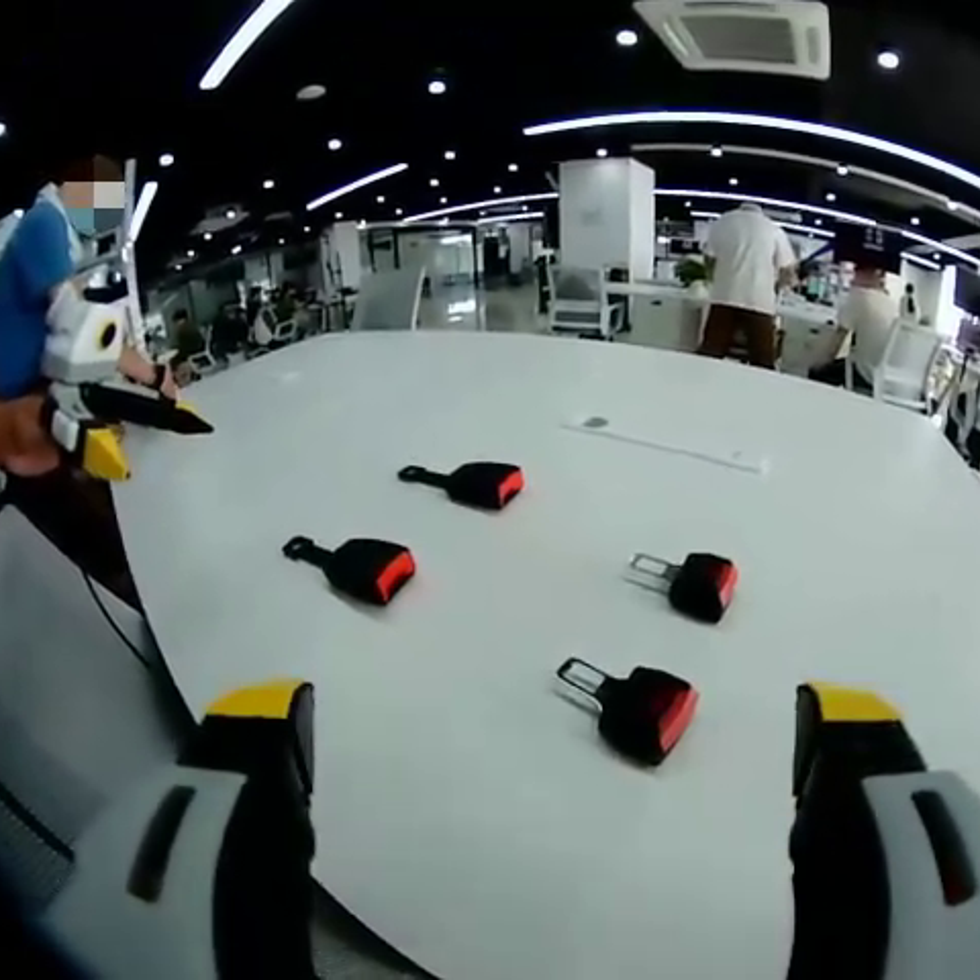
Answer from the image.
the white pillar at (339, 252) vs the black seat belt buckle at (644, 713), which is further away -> the white pillar
